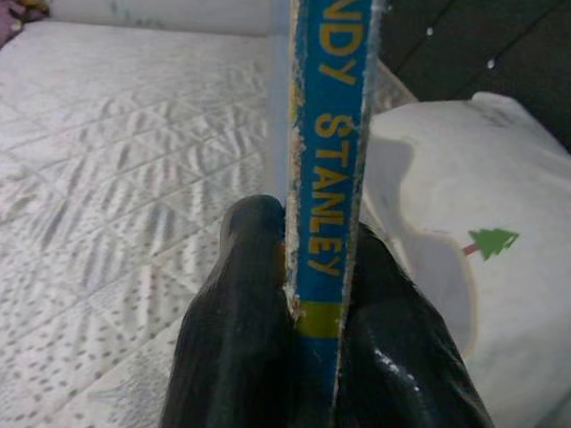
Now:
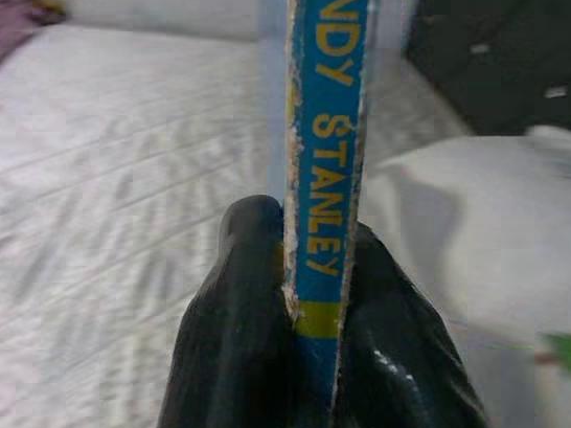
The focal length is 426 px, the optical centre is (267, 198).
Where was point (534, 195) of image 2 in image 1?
[467, 138]
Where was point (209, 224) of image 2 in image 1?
[201, 183]
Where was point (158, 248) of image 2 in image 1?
[160, 201]
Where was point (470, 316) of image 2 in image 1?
[418, 230]
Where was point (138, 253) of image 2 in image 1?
[144, 205]
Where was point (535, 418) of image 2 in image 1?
[464, 289]
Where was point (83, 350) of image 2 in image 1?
[106, 277]
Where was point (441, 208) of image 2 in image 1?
[396, 155]
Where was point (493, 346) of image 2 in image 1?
[435, 248]
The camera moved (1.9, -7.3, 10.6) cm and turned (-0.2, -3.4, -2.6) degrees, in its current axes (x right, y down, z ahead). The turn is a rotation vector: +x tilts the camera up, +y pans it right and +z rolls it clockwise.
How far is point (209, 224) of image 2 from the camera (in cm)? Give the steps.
Same point in image 1: (201, 183)
Lens distortion: small
Corrected for the turn = (201, 183) rotated by (0.2, 3.4, 2.6) degrees = (227, 179)
Parallax in y = 179 - 224 = -45 px
Pixels from centre = 179 - 198 = -19 px
Depth = (focal length * move down - pixels from centre * move ahead) / parallax = (426 * (-7.3) - (-19) * 10.6) / (-45) = (-3109.8 - (-201.4)) / (-45) = -2908.4 / (-45) = 64.6 cm
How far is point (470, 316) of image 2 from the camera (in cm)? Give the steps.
Same point in image 1: (418, 230)
Lens distortion: small
Corrected for the turn = (418, 230) rotated by (0.2, 3.4, 2.6) degrees = (445, 237)
Parallax in y = 237 - 316 = -79 px
Pixels from centre = 237 - 198 = 39 px
Depth = (focal length * move down - pixels from centre * move ahead) / parallax = (426 * (-7.3) - 39 * 10.6) / (-79) = (-3109.8 - 413.4) / (-79) = -3523.2 / (-79) = 44.6 cm
